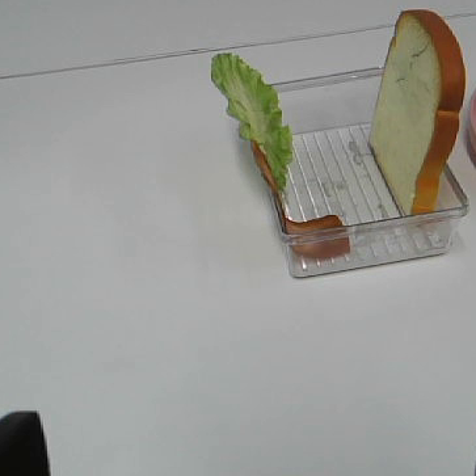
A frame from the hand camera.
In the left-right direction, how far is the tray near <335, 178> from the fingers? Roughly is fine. Maybe 7cm right.
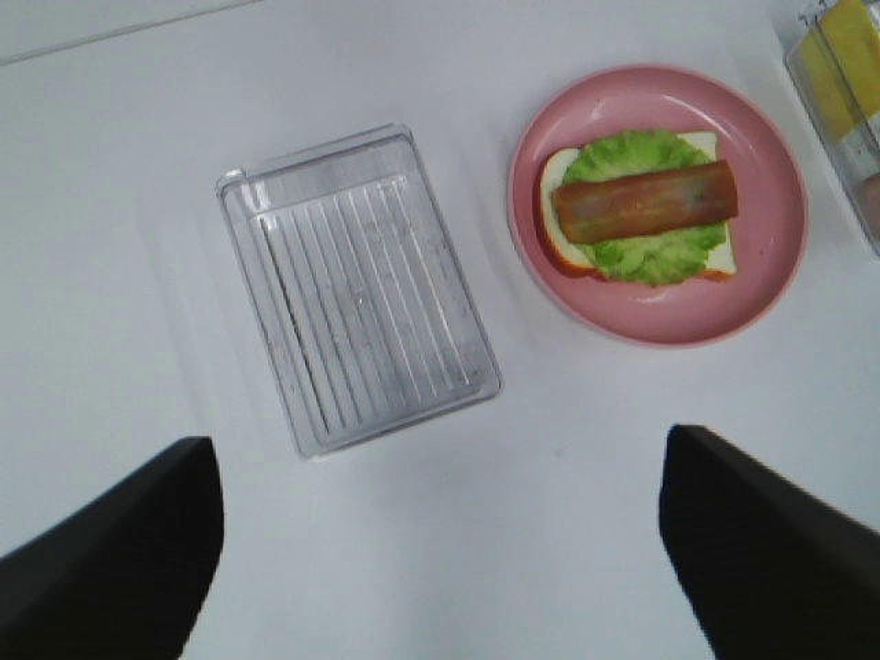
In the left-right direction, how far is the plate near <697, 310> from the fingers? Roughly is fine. Maybe 19cm right.
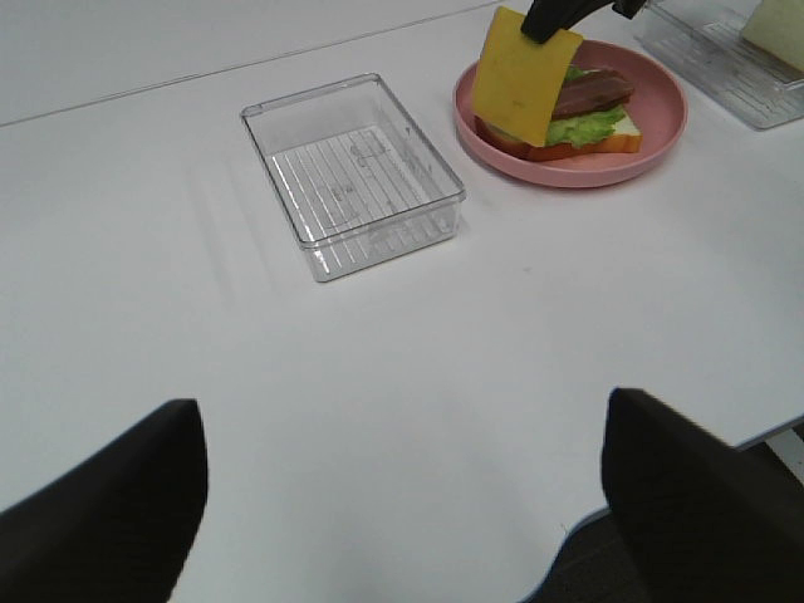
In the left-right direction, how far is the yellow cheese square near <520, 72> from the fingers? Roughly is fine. Maybe 10cm right.
